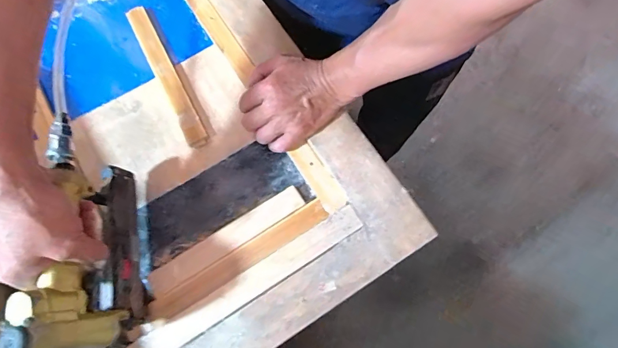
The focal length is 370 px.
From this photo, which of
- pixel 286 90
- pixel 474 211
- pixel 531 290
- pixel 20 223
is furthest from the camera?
pixel 474 211

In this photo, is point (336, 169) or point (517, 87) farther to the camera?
point (517, 87)

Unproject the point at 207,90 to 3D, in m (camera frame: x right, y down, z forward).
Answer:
(-0.145, -0.120, 0.536)

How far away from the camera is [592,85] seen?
135.0cm

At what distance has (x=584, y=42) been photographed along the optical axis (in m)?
1.358

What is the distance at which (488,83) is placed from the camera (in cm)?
131.7

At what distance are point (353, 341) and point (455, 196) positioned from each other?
604mm

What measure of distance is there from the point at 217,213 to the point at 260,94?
6.32 inches

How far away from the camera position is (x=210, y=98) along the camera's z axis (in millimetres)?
533

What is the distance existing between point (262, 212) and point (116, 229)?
0.168 metres

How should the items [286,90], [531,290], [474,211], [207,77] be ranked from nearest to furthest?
[286,90] < [207,77] < [531,290] < [474,211]

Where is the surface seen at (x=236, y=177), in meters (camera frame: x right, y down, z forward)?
(-0.097, 0.005, 0.497)

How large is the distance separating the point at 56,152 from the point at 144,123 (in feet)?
0.515

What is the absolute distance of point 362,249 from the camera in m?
0.445

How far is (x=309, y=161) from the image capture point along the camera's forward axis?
1.593 feet

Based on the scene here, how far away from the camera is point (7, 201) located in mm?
293

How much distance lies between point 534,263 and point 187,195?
1.180 metres

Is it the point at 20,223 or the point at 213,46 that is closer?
the point at 20,223

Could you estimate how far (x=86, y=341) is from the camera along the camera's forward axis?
0.337 meters

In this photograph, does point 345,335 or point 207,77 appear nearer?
point 207,77

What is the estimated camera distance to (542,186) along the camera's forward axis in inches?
50.78

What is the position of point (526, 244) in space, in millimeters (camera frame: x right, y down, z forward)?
(733, 238, 1262)

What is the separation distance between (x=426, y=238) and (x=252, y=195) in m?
0.223
